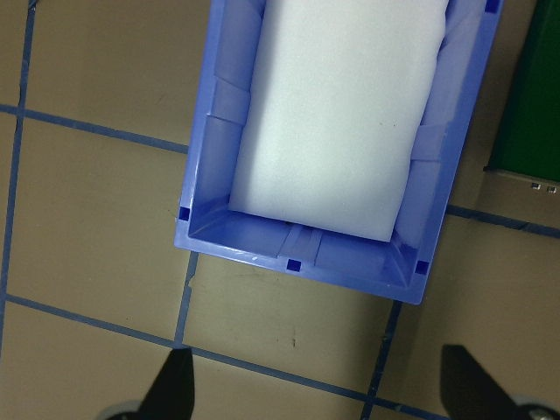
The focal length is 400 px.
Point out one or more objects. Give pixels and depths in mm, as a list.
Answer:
- blue bin (298, 253): 337 mm

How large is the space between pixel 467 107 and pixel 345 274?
151 millimetres

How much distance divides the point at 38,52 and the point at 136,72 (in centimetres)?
12.2

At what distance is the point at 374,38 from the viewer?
0.386m

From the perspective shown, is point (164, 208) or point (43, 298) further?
point (43, 298)

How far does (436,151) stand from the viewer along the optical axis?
0.310 m

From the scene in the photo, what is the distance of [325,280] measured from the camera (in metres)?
0.318

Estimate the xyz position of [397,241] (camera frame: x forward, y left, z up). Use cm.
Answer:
(38.3, -10.8, -2.9)

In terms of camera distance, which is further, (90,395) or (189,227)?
(90,395)

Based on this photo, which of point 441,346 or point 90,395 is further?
point 90,395

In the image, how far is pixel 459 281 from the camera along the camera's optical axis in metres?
0.437

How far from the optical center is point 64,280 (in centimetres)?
50.7

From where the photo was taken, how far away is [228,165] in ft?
1.309

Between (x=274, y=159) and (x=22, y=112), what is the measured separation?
0.316m

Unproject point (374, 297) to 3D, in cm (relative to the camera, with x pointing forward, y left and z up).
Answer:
(45.3, -10.1, -9.7)

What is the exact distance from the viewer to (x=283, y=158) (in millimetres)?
413

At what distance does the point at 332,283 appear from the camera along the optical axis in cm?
31.7

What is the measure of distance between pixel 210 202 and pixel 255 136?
9.1 centimetres
